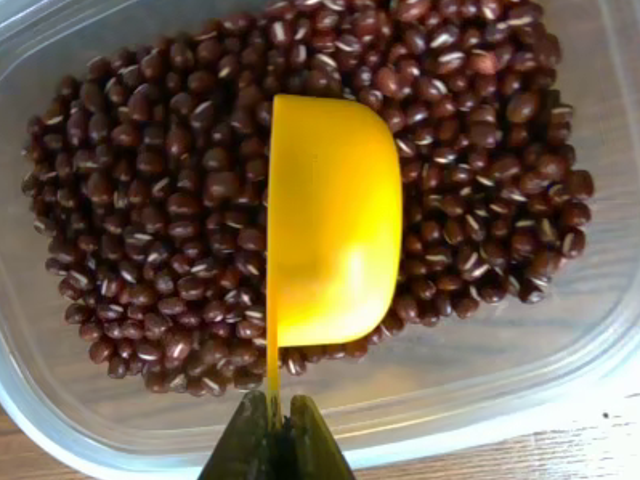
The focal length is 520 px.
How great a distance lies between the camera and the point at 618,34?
0.157m

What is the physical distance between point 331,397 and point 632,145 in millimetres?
128

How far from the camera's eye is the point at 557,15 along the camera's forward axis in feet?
0.517

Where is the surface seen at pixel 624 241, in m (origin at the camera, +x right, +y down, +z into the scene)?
(0.095, 0.000, 0.168)

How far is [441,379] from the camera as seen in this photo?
0.185m

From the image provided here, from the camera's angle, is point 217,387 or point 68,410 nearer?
point 217,387

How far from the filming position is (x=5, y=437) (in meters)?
0.218

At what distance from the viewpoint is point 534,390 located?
0.594 feet

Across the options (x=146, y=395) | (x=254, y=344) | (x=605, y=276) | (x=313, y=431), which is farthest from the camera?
(x=146, y=395)

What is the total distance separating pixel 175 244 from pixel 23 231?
80 millimetres

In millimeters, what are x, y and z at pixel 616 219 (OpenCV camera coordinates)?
(92, -7, 167)

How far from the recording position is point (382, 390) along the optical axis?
0.620 feet

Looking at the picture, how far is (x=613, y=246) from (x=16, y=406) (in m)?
0.176

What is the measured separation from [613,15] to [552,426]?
0.132 meters

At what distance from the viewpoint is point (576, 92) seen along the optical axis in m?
0.161

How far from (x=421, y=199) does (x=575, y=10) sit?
7.7 centimetres

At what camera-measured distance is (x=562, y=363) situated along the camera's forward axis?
7.02 inches

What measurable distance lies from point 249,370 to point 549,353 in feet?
0.332

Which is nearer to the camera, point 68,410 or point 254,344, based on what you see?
point 254,344

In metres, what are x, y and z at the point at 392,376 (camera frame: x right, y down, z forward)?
(0.025, 0.048, 0.187)

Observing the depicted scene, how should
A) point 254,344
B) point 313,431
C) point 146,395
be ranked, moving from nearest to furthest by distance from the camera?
point 313,431 → point 254,344 → point 146,395

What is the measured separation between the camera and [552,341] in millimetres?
177
